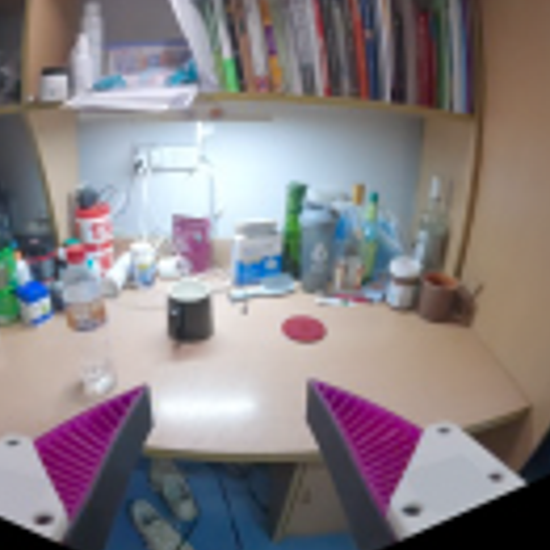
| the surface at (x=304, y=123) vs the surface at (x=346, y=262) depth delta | 13.9 centimetres |
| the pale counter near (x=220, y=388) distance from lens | 59.8 centimetres |
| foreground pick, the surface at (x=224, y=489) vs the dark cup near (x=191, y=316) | the dark cup near (x=191, y=316) |
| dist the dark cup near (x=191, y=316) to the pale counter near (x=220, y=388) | 16.4 centimetres |
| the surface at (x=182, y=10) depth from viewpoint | 58.5 centimetres |
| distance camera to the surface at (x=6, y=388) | 49.4 centimetres |
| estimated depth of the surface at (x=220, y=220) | 114.3 centimetres |
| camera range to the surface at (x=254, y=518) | 109.6 centimetres |
